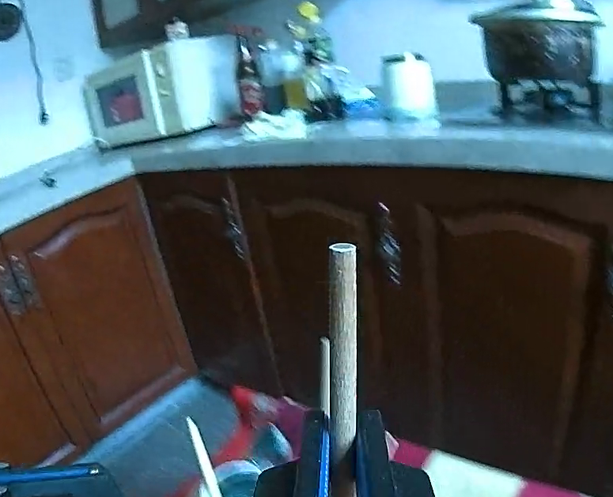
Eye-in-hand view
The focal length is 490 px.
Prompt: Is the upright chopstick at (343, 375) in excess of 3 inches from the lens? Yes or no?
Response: yes

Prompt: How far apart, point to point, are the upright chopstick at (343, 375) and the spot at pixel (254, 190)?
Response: 37.4 inches

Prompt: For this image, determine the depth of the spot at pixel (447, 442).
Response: 37.9 inches

